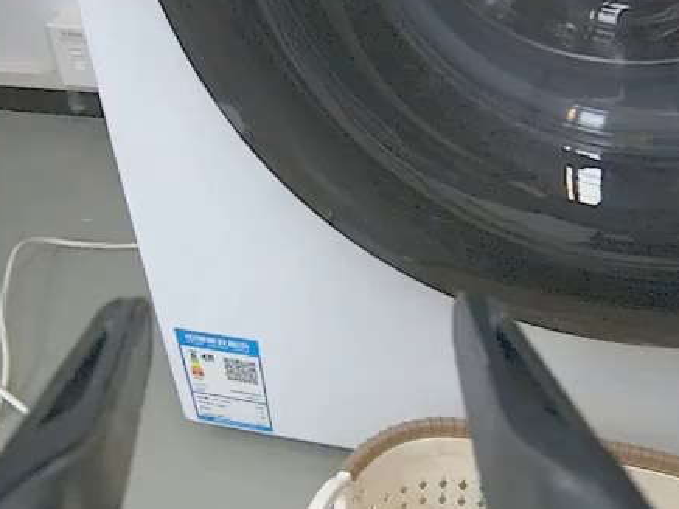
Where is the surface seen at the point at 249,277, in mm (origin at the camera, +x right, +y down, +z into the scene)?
(-62, 16, 518)

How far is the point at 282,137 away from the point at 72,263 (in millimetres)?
569

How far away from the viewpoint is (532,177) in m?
0.391

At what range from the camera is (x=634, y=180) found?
0.381 metres

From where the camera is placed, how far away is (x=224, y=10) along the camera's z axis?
1.211 ft

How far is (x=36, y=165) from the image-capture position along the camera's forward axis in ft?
3.522

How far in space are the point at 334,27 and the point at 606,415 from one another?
31.5 cm

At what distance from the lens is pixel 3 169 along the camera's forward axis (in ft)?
3.518

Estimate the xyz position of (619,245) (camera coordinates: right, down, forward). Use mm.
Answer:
(138, -4, 381)

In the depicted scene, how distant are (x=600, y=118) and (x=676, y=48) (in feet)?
0.166

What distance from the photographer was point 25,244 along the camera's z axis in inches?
36.32

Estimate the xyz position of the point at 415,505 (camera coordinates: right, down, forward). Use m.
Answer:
(0.050, 0.167, 0.502)

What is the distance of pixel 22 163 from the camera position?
1083mm

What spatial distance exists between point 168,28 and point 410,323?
23.9 centimetres

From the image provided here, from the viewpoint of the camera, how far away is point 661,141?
39.0 centimetres

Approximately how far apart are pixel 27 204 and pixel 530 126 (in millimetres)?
781

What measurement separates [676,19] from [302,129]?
0.647ft

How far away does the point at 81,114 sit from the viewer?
46.83 inches
